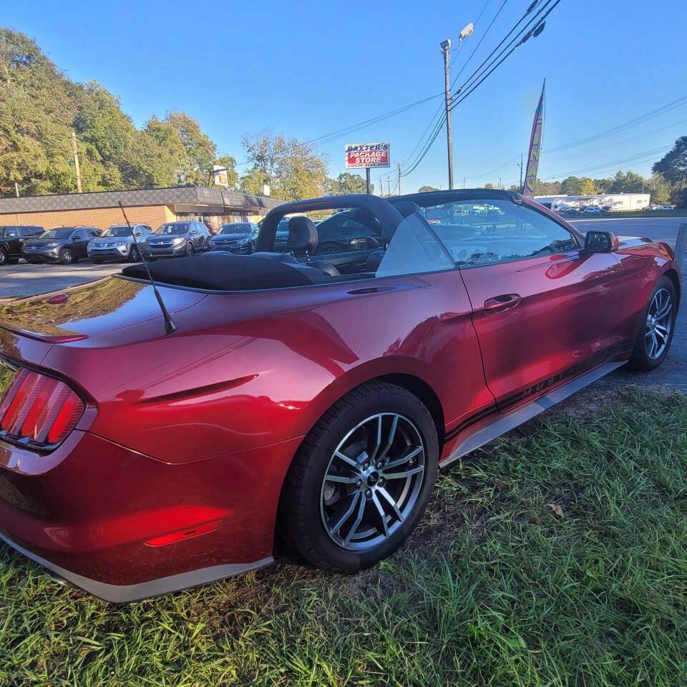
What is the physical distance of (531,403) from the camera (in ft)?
8.56

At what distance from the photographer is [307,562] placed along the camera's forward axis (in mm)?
1743

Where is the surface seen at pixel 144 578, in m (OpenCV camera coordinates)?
(-0.60, 0.71, 1.39)

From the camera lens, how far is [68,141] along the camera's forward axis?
4116 cm

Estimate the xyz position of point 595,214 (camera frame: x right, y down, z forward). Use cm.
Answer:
(3671, -1885, 6769)

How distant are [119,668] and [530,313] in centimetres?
228

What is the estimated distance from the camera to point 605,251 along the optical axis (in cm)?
301

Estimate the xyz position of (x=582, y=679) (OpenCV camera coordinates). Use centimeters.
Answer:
(70, 98, 136)

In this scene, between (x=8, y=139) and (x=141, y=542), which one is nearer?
(x=141, y=542)

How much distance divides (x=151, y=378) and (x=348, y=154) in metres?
44.7

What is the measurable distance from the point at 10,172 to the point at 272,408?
145ft

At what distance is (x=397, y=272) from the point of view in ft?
7.08

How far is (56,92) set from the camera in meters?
46.2

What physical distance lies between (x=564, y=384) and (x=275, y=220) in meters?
2.25

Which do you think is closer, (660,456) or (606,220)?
(660,456)

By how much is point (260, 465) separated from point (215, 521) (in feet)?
0.71

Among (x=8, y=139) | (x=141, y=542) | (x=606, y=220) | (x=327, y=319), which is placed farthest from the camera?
(x=606, y=220)

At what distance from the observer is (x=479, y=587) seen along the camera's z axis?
170cm

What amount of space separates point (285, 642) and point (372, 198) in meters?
2.09

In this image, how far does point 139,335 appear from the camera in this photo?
141cm

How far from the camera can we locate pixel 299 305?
66.1 inches

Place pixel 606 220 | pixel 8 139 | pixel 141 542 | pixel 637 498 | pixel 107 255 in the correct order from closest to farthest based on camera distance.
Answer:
pixel 141 542 < pixel 637 498 < pixel 107 255 < pixel 8 139 < pixel 606 220

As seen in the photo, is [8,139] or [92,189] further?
[92,189]
